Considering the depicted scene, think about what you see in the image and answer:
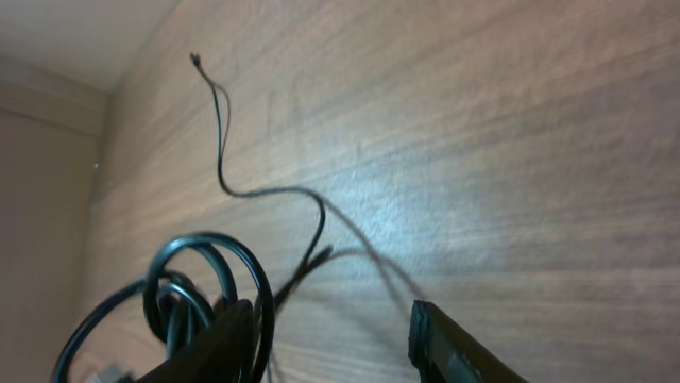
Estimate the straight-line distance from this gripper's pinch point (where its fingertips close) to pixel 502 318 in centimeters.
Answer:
10.3

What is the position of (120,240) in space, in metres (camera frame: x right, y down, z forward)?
(-0.345, 0.080, 0.546)

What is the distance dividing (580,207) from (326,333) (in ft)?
0.53

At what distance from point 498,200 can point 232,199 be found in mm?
249

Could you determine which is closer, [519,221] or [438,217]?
[519,221]

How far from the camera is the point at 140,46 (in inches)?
26.08

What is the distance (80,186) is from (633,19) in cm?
87.0

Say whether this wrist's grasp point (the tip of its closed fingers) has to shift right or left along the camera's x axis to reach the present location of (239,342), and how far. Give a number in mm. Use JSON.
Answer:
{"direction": "left", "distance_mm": 23}

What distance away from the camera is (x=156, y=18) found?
60.7cm

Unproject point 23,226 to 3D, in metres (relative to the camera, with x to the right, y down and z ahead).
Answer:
(-0.578, 0.065, 0.630)

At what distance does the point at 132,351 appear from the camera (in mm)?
437

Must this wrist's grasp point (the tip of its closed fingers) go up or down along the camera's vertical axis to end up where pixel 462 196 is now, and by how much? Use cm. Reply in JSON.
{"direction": "up", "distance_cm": 3.2}

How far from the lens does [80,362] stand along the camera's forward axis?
0.57 m

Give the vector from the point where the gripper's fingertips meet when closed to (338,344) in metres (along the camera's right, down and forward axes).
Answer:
(0.001, 0.063, 0.125)

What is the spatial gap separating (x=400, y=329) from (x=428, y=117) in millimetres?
124

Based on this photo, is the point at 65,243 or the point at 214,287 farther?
the point at 65,243

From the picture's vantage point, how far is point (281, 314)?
0.26 meters

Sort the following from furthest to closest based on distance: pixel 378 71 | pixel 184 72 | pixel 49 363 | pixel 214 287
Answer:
pixel 49 363 → pixel 184 72 → pixel 214 287 → pixel 378 71

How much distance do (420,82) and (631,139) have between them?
0.366ft

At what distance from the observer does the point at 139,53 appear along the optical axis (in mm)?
681

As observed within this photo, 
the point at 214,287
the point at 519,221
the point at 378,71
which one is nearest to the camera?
the point at 519,221

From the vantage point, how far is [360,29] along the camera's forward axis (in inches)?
10.25

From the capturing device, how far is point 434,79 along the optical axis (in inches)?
8.19

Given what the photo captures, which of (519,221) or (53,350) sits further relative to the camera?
(53,350)

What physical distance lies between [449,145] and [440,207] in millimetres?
36

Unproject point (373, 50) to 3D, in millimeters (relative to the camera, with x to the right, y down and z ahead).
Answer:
(27, -100, 247)

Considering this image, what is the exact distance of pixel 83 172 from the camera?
0.72 meters
